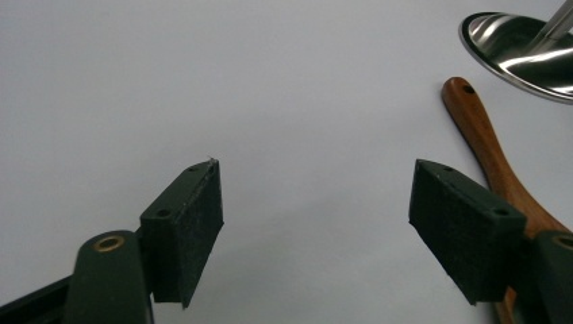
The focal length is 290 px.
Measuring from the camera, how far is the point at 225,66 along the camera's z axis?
0.729ft

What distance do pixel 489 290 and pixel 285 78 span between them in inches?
7.32

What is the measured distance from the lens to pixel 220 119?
0.627ft

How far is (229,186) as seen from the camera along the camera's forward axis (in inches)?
6.44

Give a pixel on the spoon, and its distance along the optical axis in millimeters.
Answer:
(487,138), 192 millimeters

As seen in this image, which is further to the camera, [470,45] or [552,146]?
[470,45]

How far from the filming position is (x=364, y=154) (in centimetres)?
18.8

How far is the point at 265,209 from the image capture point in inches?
6.22

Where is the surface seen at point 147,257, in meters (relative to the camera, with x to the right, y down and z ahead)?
(-0.032, 0.022, 0.067)

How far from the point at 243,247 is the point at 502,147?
19.2cm

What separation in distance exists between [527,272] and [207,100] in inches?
7.30

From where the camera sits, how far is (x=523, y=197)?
0.17 meters

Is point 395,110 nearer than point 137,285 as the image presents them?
No

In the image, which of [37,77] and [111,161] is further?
[37,77]

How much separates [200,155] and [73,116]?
84mm

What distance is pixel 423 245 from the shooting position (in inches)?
6.16

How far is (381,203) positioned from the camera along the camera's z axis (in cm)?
16.9

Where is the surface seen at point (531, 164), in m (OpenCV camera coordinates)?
(0.169, 0.001, 0.201)
